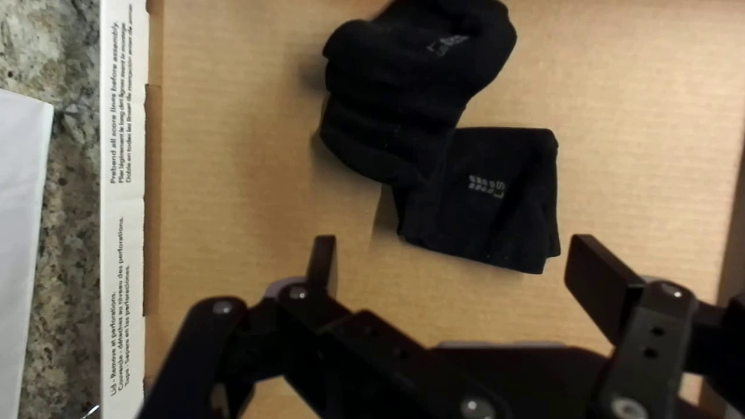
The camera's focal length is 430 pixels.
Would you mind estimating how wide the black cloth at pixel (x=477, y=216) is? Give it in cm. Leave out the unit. 9.9
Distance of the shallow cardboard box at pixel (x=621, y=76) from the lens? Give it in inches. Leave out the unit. 10.3
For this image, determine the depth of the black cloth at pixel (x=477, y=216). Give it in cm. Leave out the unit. 26.8
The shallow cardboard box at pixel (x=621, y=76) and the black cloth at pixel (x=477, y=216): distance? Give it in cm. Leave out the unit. 12.2
